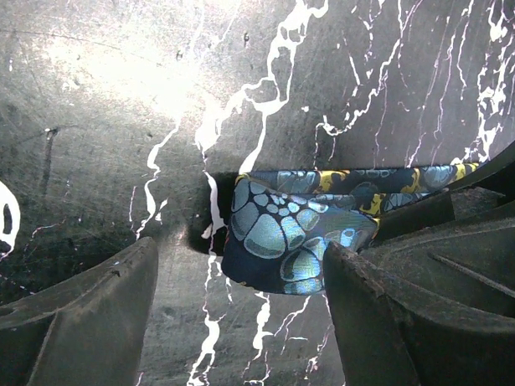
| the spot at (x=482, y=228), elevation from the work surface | 8.1 cm |
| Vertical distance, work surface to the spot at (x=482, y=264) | 8.1 cm |
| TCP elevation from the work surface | 3.1 cm |
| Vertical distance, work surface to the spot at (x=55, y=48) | 0.0 cm |
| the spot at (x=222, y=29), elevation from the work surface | 0.0 cm |
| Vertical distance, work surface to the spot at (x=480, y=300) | 8.2 cm |
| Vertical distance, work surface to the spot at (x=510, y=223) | 9.0 cm |
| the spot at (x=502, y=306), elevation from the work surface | 9.0 cm |
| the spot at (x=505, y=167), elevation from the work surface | 6.8 cm |
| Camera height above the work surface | 15.1 cm |
